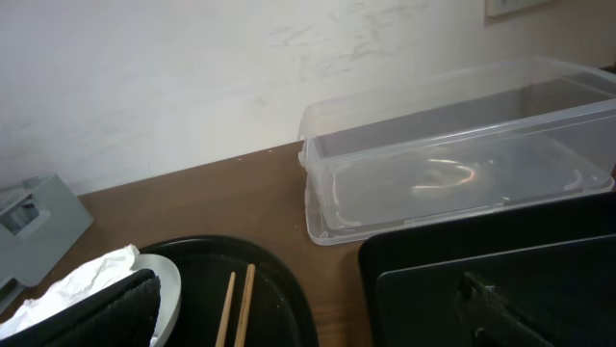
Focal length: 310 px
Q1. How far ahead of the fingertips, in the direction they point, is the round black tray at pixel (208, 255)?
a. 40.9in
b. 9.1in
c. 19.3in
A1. b. 9.1in

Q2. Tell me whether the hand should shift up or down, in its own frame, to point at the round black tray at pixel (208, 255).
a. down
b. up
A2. a. down

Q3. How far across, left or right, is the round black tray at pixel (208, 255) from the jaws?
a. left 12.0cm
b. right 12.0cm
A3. a. left 12.0cm

